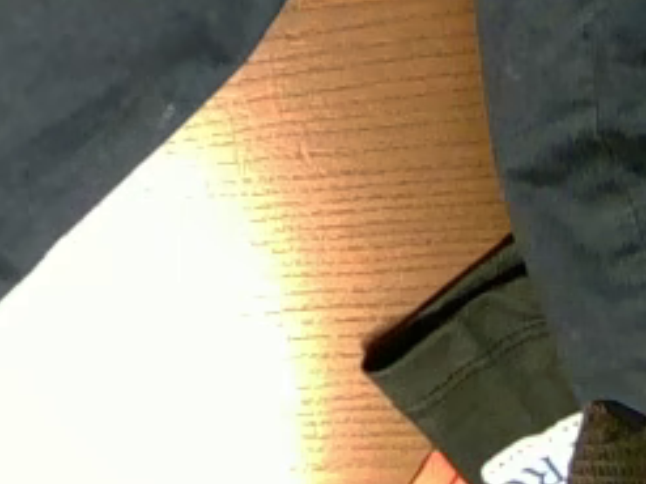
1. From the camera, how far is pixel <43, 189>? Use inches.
8.5
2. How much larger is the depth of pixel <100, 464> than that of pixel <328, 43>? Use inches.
2.0
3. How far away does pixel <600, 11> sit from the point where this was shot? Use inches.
8.0
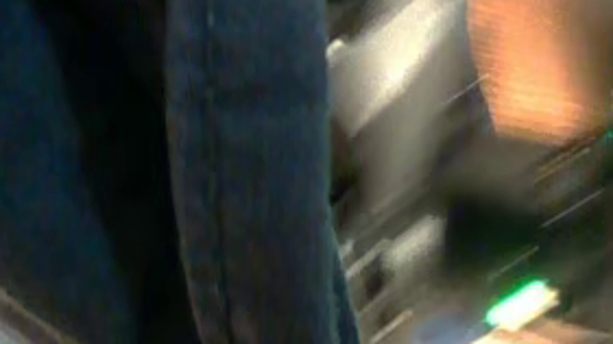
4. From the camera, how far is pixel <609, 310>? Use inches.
6.3
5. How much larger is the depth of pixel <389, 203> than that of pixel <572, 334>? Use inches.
1.2
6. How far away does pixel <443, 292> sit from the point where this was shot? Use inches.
7.4
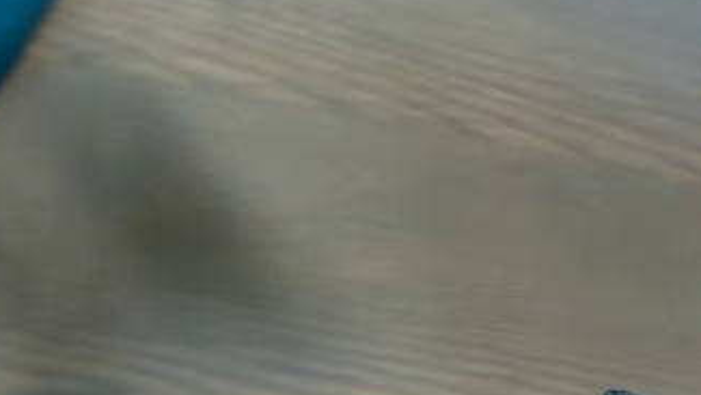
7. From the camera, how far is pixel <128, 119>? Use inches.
15.1
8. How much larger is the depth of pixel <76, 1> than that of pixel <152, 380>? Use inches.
3.1
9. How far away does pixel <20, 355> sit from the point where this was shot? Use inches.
12.1
